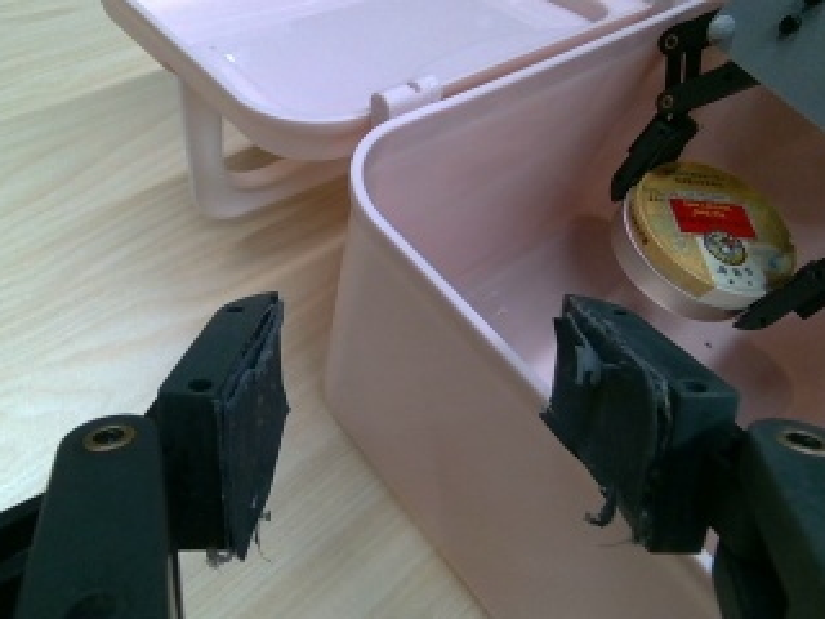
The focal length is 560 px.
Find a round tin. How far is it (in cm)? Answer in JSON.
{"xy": [702, 238], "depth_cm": 22.4}
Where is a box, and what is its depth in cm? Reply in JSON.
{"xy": [478, 233], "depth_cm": 25.4}
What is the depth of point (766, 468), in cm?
6.2
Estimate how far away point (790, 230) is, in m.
0.251
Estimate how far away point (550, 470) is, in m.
0.116
